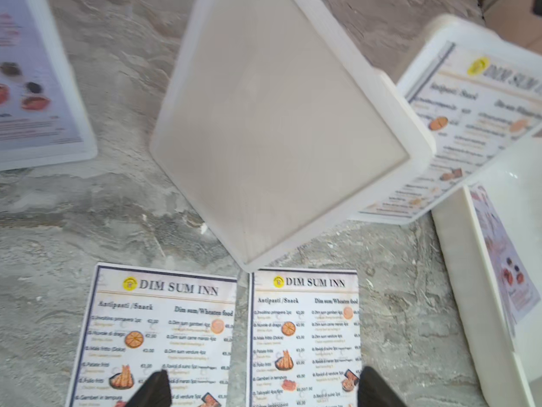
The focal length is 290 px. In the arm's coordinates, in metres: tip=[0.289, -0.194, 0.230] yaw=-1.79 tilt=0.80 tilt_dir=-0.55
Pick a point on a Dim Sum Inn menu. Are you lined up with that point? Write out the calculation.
Dim Sum Inn menu: pixel (159, 317)
Where the gripper would land if lowered vertically: (194, 331)
Error right in the image ≈ -0.035 m
Error up in the image ≈ 0.013 m
Image right, in the arm's axes = (cos(yaw), sin(yaw)) = (cos(-1.79), sin(-1.79)) = (-0.217, -0.976)
Image up, in the arm's axes = (-sin(yaw), cos(yaw)) = (0.976, -0.217)
Move = error right × image right + error up × image up = -0.035 × (-0.217, -0.976) + 0.013 × (0.976, -0.217) = (0.020, 0.031) m
Target = tip + move = (0.289, -0.194) + (0.020, 0.031) = (0.309, -0.163) m
Distance to move = √(0.020² + 0.031²) = 0.037 m
Lined up (within 0.02 m)? 0.037 ≥ 0.02, so no
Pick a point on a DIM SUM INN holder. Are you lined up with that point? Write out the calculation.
DIM SUM INN holder: pixel (288, 135)
Where the gripper would land if lowered vertically: (194, 331)
Error right in the image ≈ 0.041 m
Error up in the image ≈ 0.129 m
Image right, in the arm's axes = (cos(yaw), sin(yaw)) = (cos(-1.79), sin(-1.79)) = (-0.217, -0.976)
Image up, in the arm's axes = (-sin(yaw), cos(yaw)) = (0.976, -0.217)
Move = error right × image right + error up × image up = 0.041 × (-0.217, -0.976) + 0.129 × (0.976, -0.217) = (0.117, -0.068) m
Target = tip + move = (0.289, -0.194) + (0.117, -0.068) = (0.406, -0.262) m
Distance to move = √(0.117² + (-0.068)²) = 0.135 m
Lined up (within 0.02 m)? 0.135 ≥ 0.02, so no
